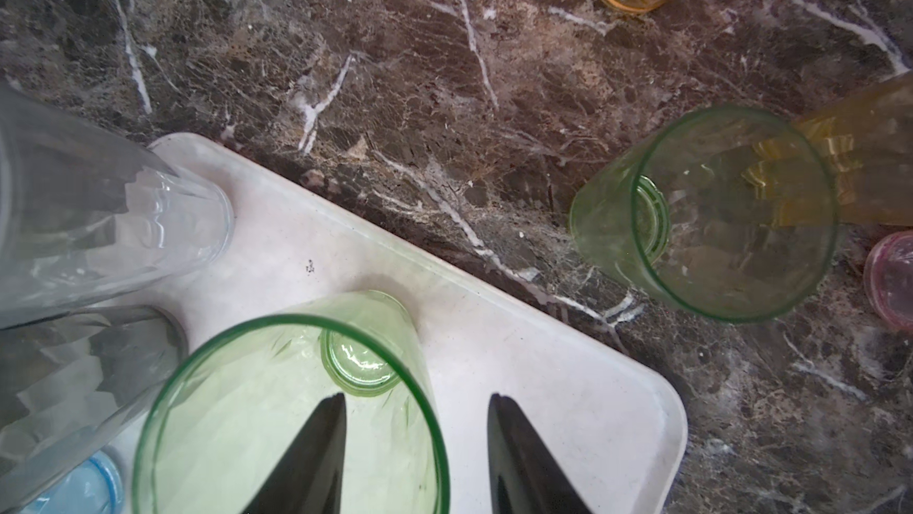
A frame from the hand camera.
Prompt: Tell me how far into the scene the cream tray located at <541, 341> sits, measured from the camera. Measure in centimetres. Just the number.
Response: 22.8

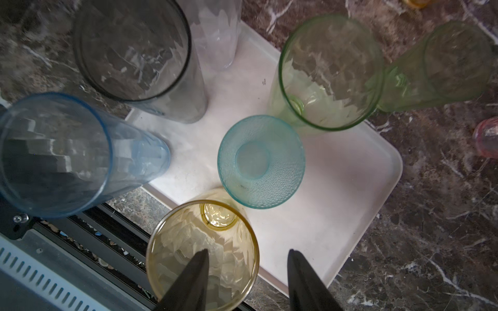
Prompt: Tell me how far into the scene the teal tumbler sits, measured from the camera. Measure in centimetres. Just the number.
Response: 15.5

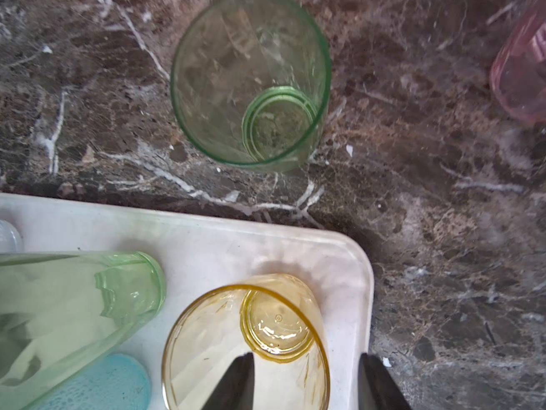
Prompt: Tell me how far into the scene the tray located at <209, 237> sits, measured from the camera. Measure in centimetres. Just the number.
Response: 23.1

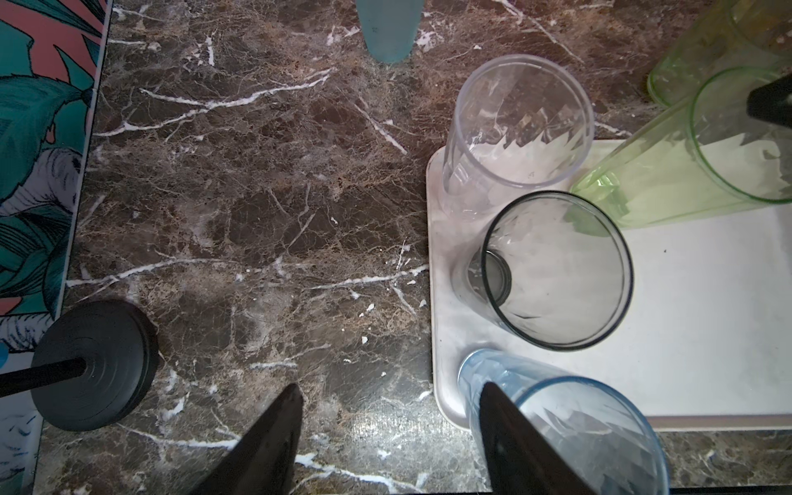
Prompt: Tell me how far into the scene the black stand located at <97, 364> sits, measured from the camera. Measure in centimetres. Just the number.
Response: 26.2

